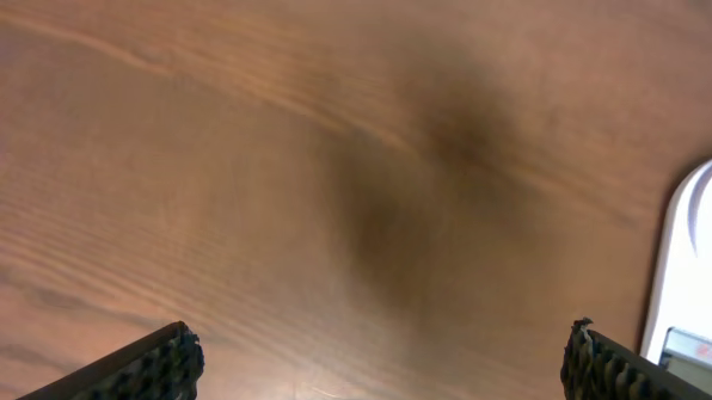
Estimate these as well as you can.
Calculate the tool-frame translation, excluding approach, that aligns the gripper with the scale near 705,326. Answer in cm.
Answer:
Right 22.1 centimeters, down 11.3 centimeters.
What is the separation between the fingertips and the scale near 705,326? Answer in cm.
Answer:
28.2 centimeters.
